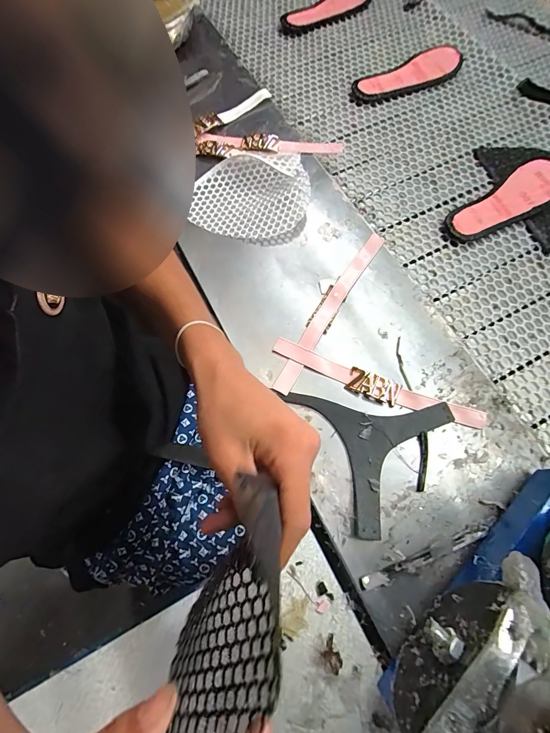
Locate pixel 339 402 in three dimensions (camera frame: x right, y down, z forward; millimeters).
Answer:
(76, 42, 395)

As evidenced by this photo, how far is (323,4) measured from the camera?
70.4 cm

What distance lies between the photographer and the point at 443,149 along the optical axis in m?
0.552

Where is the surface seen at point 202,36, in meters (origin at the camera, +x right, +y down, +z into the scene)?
(-0.134, -0.610, 0.623)

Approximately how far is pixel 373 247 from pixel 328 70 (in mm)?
420

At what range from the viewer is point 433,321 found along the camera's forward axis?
0.417m

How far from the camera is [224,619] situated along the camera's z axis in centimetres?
19.7

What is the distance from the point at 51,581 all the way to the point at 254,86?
1.289 m

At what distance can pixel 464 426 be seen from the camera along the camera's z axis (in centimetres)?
38.0

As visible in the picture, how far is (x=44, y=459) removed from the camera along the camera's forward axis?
0.849 ft

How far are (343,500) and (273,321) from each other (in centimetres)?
22.4

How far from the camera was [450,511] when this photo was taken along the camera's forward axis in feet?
1.164

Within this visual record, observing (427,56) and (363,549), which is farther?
(427,56)

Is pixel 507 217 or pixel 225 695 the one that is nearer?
pixel 225 695

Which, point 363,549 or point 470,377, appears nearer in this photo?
point 363,549

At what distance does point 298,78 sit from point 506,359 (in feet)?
1.957

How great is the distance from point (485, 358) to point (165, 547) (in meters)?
0.472

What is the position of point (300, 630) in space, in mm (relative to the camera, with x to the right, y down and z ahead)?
(25, 255, 326)

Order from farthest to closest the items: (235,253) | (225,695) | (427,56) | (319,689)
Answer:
(427,56) > (235,253) > (319,689) > (225,695)

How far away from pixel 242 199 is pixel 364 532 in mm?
464

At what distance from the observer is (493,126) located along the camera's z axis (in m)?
0.566

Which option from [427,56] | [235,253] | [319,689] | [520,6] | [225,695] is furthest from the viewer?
[520,6]

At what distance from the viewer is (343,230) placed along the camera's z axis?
0.468 meters
